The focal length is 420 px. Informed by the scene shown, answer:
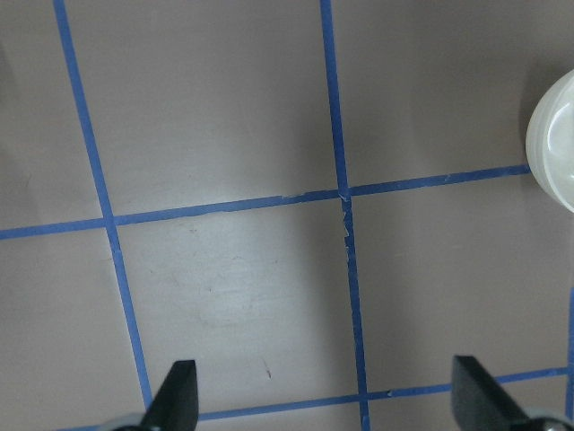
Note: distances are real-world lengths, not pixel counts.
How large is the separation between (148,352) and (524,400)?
0.437m

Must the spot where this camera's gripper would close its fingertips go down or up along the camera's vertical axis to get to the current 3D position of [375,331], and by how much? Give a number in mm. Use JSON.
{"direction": "down", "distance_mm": 70}

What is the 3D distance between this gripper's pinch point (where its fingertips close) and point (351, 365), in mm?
333

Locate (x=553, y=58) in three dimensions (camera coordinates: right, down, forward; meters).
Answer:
(0.260, -0.156, 0.407)

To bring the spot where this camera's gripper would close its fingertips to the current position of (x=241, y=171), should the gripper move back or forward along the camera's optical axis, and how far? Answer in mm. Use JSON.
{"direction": "forward", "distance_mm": 260}

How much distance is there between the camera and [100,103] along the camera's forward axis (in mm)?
402

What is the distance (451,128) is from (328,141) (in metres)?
0.124

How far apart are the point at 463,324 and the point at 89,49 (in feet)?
1.569

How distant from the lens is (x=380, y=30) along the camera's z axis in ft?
1.302

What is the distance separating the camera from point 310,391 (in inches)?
18.69

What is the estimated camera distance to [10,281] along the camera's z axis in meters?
0.436

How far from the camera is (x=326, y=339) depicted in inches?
18.19

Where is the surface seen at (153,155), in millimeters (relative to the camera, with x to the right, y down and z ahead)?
(-135, -61, 414)

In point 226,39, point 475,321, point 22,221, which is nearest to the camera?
point 226,39

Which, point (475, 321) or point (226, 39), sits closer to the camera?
point (226, 39)

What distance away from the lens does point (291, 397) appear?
47.5 centimetres

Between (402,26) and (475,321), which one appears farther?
(475,321)

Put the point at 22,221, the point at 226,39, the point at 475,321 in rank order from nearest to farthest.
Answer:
the point at 226,39
the point at 22,221
the point at 475,321

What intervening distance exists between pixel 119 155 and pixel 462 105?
1.129ft

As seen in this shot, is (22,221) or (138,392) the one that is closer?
(22,221)

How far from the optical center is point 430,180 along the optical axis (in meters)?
0.428

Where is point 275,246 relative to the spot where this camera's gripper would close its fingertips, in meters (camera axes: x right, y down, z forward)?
(-0.027, -0.027, 0.277)

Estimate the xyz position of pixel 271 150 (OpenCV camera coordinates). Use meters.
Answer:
(-0.018, -0.067, 0.417)

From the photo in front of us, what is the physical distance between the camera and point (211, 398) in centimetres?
47.2

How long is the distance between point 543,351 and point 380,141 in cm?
30.9

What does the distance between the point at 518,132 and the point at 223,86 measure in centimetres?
30.0

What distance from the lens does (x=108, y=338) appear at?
1.487 ft
